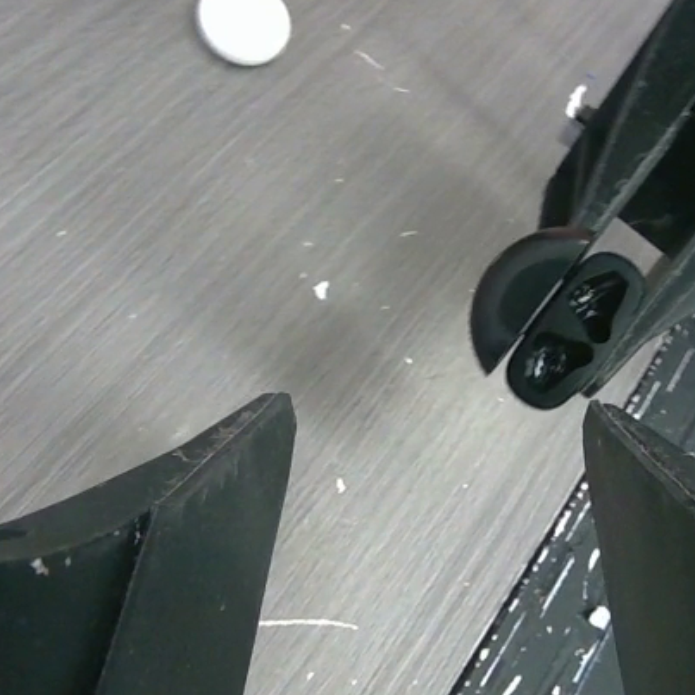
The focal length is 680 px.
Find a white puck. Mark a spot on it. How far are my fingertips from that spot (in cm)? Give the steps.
Where the fingertips would meet: pixel (435, 409), depth ≈ 14.9 cm
White puck: pixel (244, 19), depth ≈ 37.3 cm
Ahead = object depth - fingertip depth = 37.3 - 14.9 = 22.4 cm
Right of the fingertips ≈ -11.0 cm
Down from the fingertips ≈ -19.0 cm
Total distance = √(ahead² + right² + down²) = √(22.4² + (-11.0)² + (-19.0)²) = 31.4 cm
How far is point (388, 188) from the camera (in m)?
0.41
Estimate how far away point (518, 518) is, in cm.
39.2
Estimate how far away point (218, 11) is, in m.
0.37
